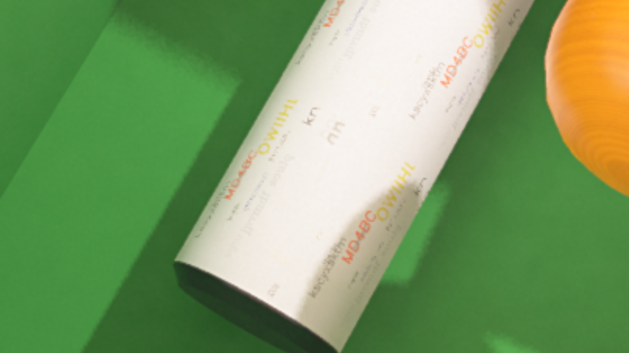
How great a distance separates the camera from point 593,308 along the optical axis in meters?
0.54

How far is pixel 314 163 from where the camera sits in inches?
19.67

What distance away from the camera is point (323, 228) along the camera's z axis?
497mm

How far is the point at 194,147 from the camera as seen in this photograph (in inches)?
21.97

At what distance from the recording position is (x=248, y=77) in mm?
562

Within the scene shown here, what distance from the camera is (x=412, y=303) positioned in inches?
21.35
